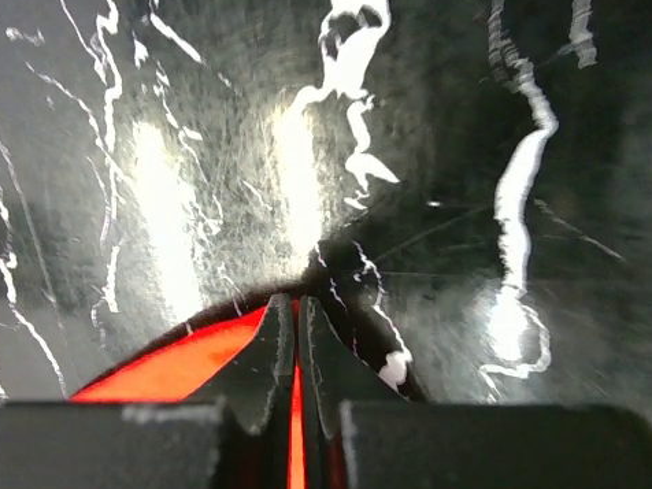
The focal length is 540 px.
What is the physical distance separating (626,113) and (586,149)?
1.1cm

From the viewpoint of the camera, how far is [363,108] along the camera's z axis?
13.4 centimetres

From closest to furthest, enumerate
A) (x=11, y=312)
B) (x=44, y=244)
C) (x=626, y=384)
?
(x=626, y=384) < (x=44, y=244) < (x=11, y=312)

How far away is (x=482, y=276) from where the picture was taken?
14.2 cm

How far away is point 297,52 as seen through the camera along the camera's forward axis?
0.435ft

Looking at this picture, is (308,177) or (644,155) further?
(308,177)

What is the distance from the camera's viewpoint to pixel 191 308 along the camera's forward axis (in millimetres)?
178

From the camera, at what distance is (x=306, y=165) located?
0.144 meters

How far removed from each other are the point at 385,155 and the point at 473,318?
51 mm

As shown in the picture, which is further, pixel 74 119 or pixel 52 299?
pixel 52 299

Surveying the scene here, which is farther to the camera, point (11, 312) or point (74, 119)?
point (11, 312)

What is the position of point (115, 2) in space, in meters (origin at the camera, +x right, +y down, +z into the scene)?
(-0.057, -0.066, 0.142)

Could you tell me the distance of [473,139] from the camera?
5.06 inches

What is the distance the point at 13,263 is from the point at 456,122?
0.552 feet

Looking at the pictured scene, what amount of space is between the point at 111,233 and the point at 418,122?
107mm

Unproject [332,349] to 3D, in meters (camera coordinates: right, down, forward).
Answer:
(0.001, 0.020, 0.103)

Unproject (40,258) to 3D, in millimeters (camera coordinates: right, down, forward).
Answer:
(-105, 5, 191)

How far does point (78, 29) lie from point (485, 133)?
0.379ft

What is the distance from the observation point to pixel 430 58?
124 millimetres

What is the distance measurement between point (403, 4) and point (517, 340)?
9.0 centimetres

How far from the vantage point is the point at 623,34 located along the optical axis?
11.1cm

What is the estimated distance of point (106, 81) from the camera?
0.153 meters

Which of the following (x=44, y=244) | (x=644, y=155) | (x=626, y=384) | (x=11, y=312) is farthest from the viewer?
(x=11, y=312)
